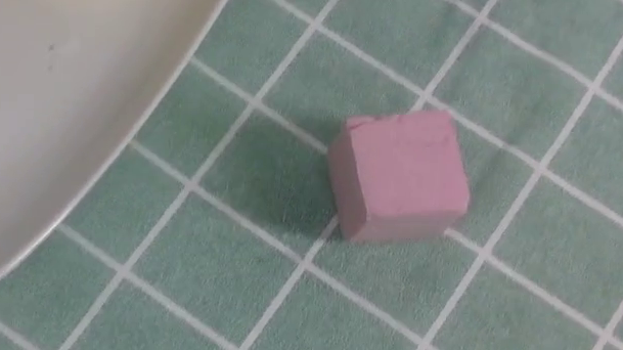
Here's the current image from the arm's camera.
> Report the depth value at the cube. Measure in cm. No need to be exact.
30 cm
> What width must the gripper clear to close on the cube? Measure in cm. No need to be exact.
4 cm
